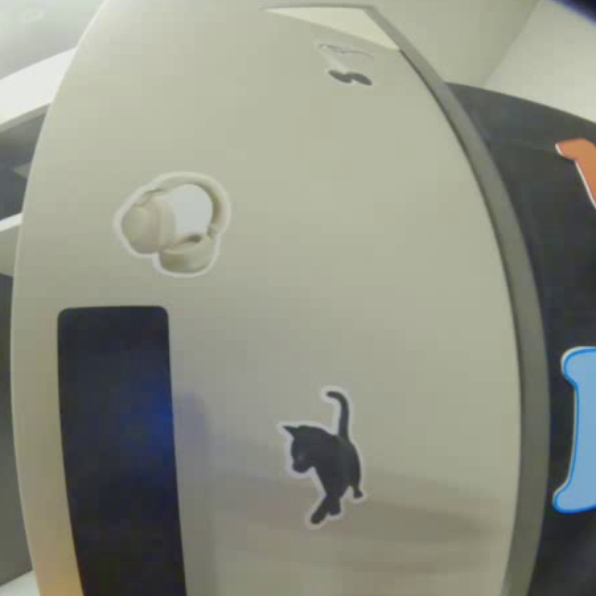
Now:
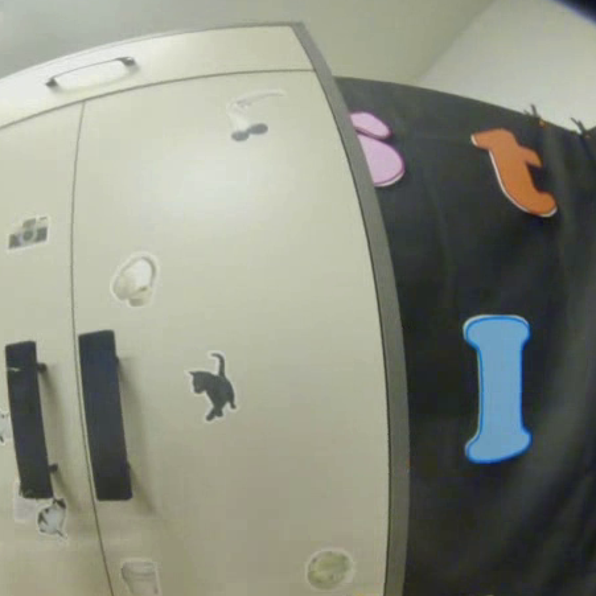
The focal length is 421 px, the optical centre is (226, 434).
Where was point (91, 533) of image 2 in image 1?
hidden
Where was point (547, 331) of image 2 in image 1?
out of view
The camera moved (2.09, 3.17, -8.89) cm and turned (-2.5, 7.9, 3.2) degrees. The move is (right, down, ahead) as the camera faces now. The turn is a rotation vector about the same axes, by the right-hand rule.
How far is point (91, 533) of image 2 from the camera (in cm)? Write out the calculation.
Same point in image 1: hidden, so can't triangulate
Estimated depth ≈ 36.6 cm
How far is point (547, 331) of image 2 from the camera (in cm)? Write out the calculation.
Same point in image 1: out of view, so can't triangulate
Estimated depth ≈ 60.8 cm
